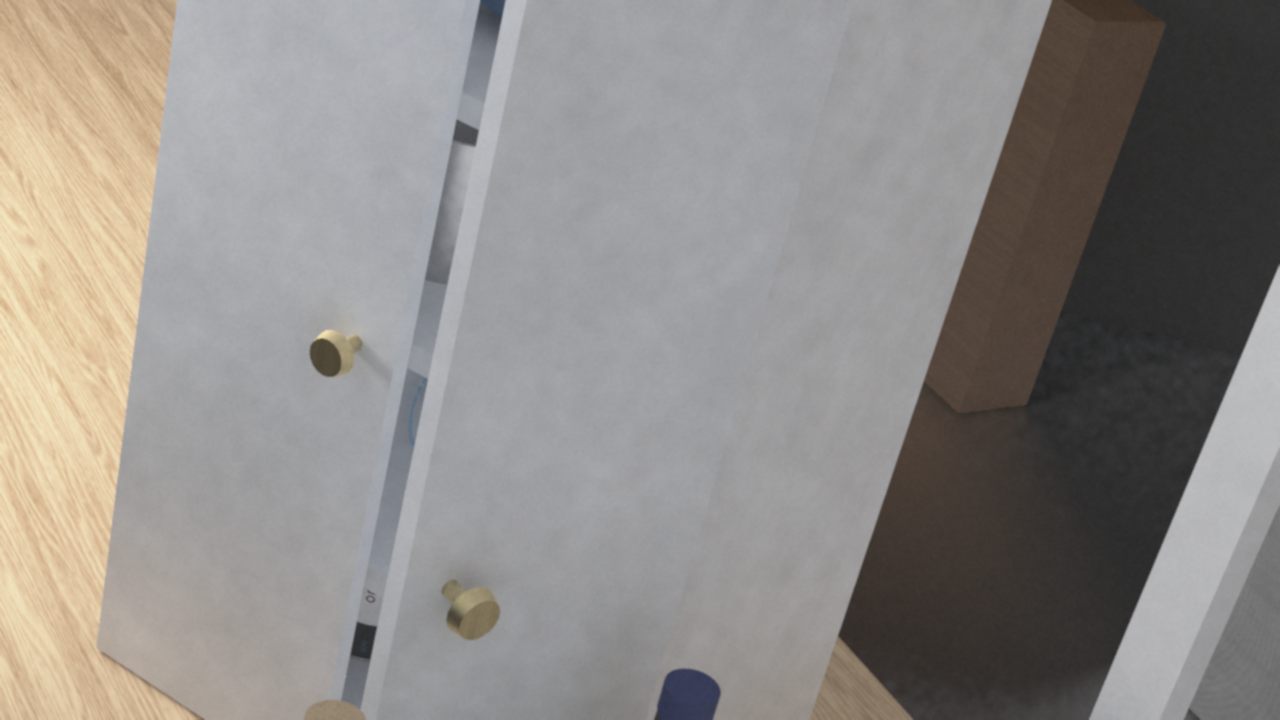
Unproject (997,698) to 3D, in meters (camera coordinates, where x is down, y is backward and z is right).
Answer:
(0.449, -2.865, 0.474)

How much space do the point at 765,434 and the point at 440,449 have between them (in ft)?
0.840

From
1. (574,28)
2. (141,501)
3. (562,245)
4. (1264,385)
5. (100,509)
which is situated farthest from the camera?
(1264,385)

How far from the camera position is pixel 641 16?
95.5 cm

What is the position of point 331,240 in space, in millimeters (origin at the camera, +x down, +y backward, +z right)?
(-69, -1252, -179)

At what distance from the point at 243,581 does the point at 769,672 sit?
0.352m

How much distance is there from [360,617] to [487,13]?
0.449 metres

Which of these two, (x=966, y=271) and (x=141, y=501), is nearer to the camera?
(x=141, y=501)

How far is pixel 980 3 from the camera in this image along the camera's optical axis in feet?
3.952

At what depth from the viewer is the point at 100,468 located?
5.499 ft

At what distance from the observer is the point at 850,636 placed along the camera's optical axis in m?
2.912

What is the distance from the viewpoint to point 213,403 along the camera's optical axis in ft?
4.426

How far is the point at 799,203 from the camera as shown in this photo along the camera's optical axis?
3.624 feet

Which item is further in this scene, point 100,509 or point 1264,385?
point 1264,385

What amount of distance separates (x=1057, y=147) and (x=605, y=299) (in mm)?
2355

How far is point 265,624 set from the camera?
1.389m

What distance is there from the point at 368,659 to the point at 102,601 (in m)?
0.187

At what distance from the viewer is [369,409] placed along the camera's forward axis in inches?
50.35

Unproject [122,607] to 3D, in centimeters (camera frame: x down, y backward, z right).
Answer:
(16.7, -146.1, -35.0)

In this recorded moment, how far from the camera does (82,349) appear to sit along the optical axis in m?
1.816

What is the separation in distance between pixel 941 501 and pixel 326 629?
6.619 feet

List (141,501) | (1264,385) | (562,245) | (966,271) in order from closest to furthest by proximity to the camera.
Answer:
(562,245), (141,501), (1264,385), (966,271)
